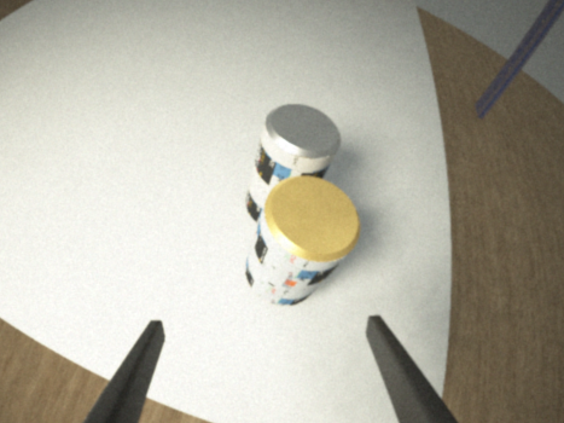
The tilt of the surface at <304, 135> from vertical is 90°.
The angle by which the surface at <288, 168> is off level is 90°.
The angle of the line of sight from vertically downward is 36°.
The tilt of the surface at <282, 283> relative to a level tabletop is 90°.
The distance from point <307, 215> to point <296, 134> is 7 centimeters.
